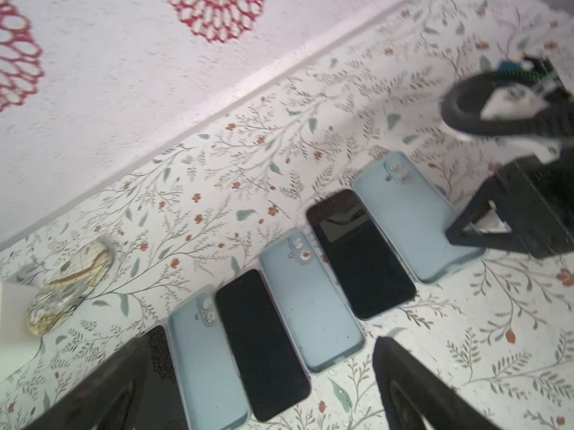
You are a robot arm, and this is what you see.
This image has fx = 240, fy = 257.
How far from the camera would you say the surface at column 234, row 398 is (centimetres)? Leave out the unit.
27.7

What distance is the surface at column 212, row 291 from the camera at (centimetres)? Leave out the unit.
33.2

Find which of the surface at column 159, row 365 and the surface at column 277, row 15 lies farther from the camera.
surface at column 277, row 15

Checking: how far is the surface at column 173, row 339 from my camera right now (centimetres)? Leave out the unit.
31.3

Please report the distance between the lens and the surface at column 354, row 103. (in centimetres) Leave out the unit.
40.7

